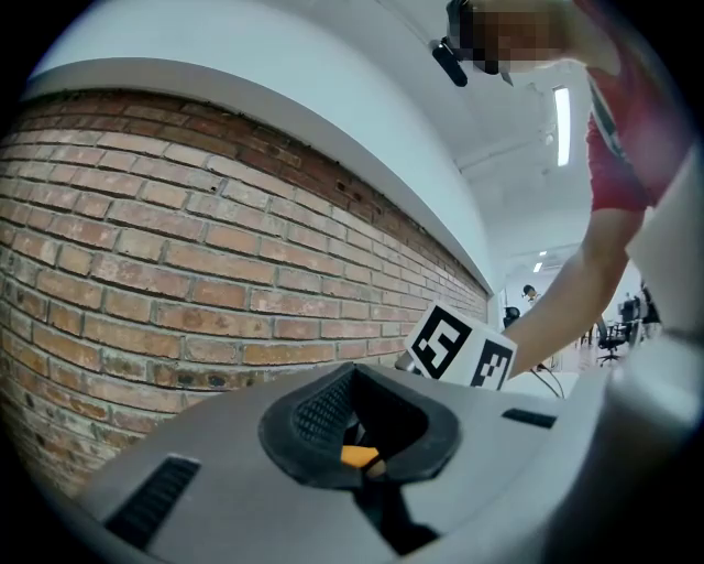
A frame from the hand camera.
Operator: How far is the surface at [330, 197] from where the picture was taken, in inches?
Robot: Somewhere near 19.8 in.
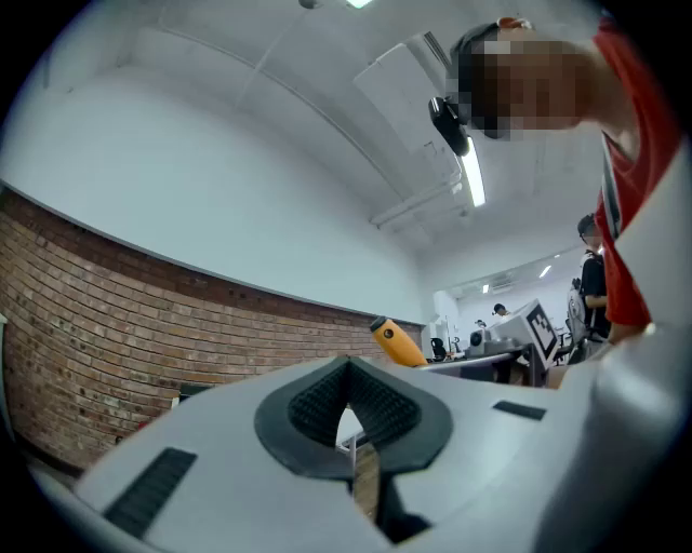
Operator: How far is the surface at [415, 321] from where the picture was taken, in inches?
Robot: Somewhere near 104.2 in.
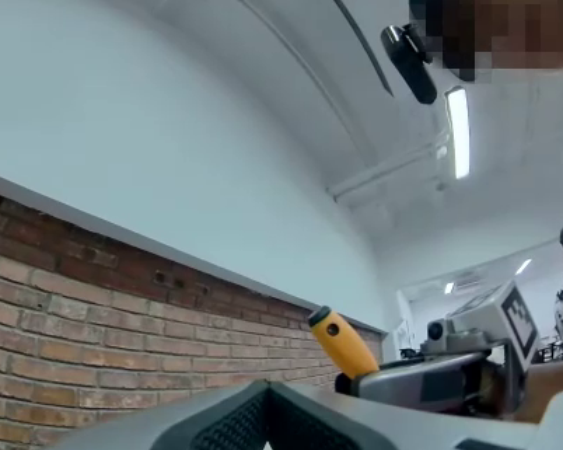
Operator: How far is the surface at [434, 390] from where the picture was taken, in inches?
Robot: Somewhere near 3.7 in.
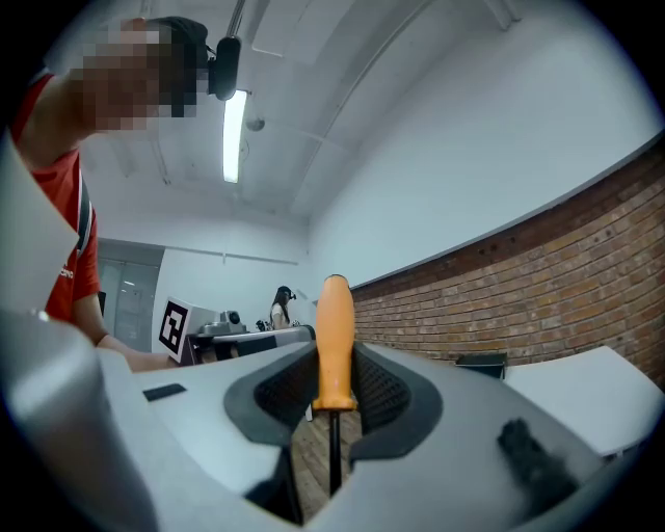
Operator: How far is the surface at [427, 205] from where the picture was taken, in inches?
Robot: Somewhere near 37.5 in.
